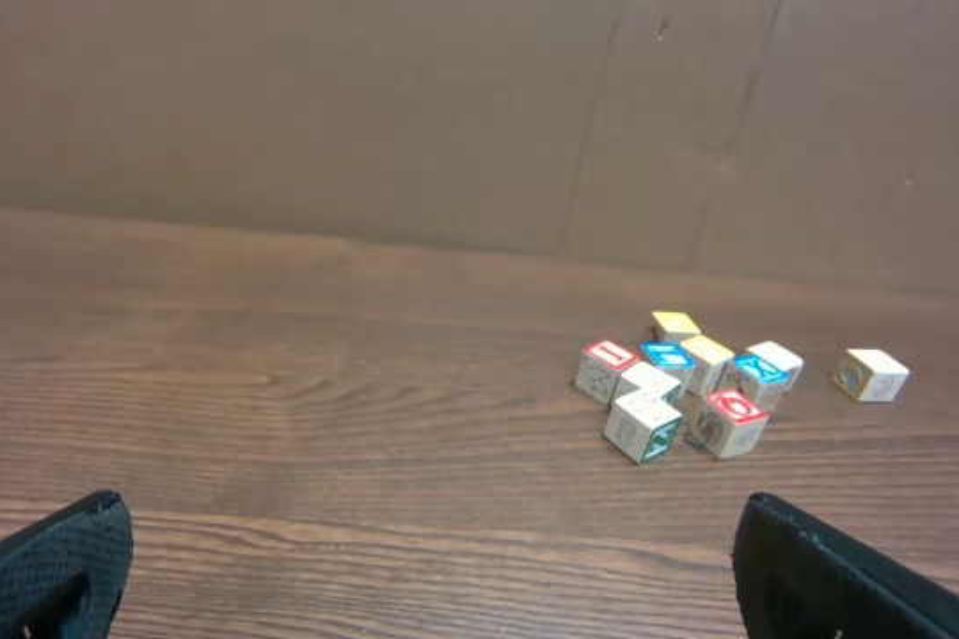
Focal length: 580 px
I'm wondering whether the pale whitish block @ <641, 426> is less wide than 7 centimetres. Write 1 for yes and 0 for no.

1

